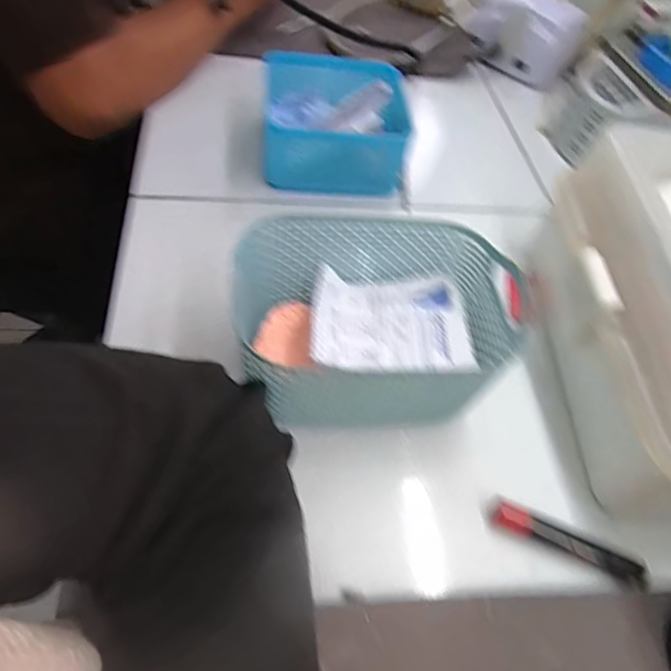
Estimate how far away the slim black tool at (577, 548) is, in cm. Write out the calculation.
Opposite edges: (488, 507), (647, 577)
Physical size across the view ~ 10.1 cm
Apparent size = sqrt((647 - 488)**2 + (577 - 507)**2) = 174 px
Focal length ~ 510 px
Depth = focal length * physical size / apparent size = 510 * 10.1 / 174 = 29.6 cm
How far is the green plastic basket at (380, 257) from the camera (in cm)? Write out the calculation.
Opposite edges: (231, 301), (522, 301)
Physical size across the view ~ 19.2 cm
Apparent size = 522 - 231 = 291 px
Depth = focal length * physical size / apparent size = 510 * 19.2 / 291 = 33.6 cm
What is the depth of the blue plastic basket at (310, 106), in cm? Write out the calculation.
Opposite edges: (262, 123), (411, 123)
Physical size across the view ~ 14.1 cm
Apparent size = 411 - 262 = 149 px
Depth = focal length * physical size / apparent size = 510 * 14.1 / 149 = 48.3 cm
